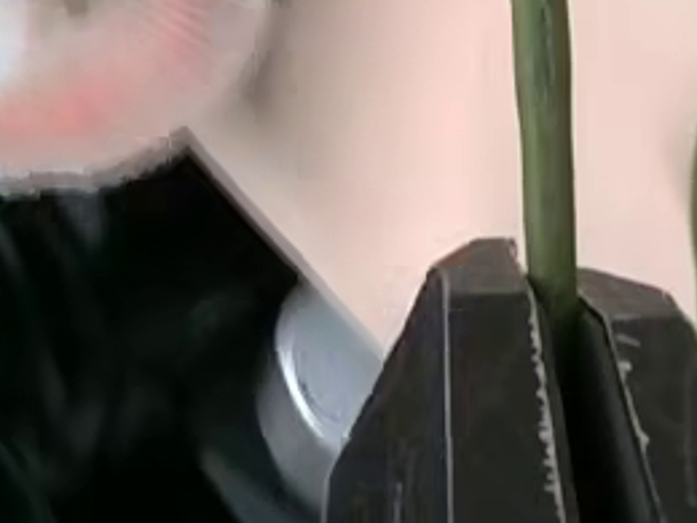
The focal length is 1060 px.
Does pixel (457, 371) fall at a range of less than 100 mm from the camera? Return a boolean. -> True
what is distance of pixel (526, 505) to the camera
I need it in millimetres. Roughly is fine. Number only. -> 62
If I'm looking through this camera, how far away is pixel (534, 49)? I need it in millimetres. Roughly is fine. Number only. -> 80
What's the distance to pixel (357, 510) from the camera position? I need it in millimetres. Roughly is fine. Number only. -> 67
distance camera pixel (494, 387)
I need it in millimetres. Roughly is fine. Number only. -> 69
How far back from the lens is pixel (601, 476)? I need it in millimetres. Roughly is fine. Number only. -> 68
